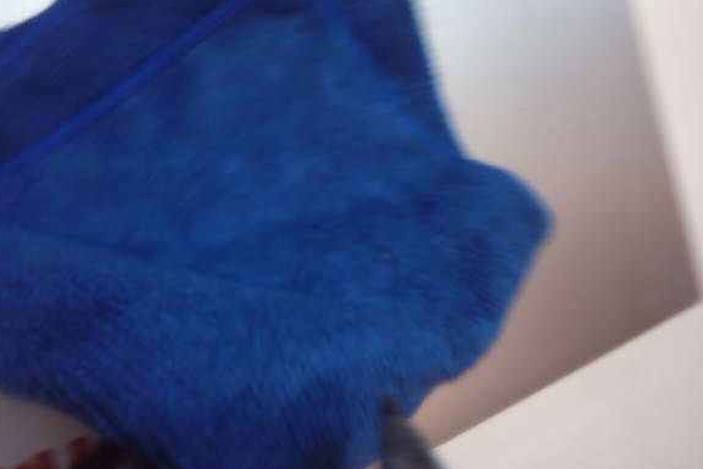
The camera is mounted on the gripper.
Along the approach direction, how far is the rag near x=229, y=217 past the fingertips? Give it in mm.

Roughly 72 millimeters.

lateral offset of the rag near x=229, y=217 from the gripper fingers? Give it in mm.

Roughly 19 millimeters left for the rag near x=229, y=217.

